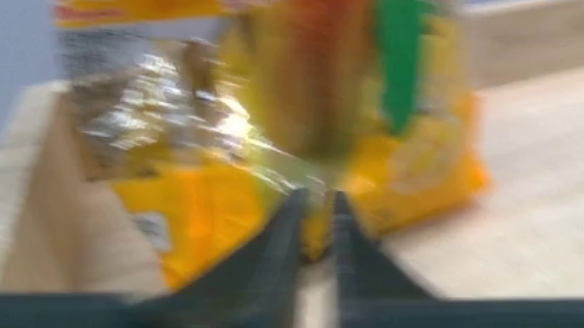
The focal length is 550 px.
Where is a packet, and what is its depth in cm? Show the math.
Location: (258, 24)
Edges: (61, 48), (458, 22)
Apparent size = √((458 − 61)² + (48 − 22)²) = 398 px
Physical size ≈ 11.9 cm
Depth = focal length × physical size ÷ apparent size = 550 × 11.9 ÷ 398 = 16.4 cm
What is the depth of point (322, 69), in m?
0.159
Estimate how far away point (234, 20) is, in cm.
15.0
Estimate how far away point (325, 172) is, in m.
0.171
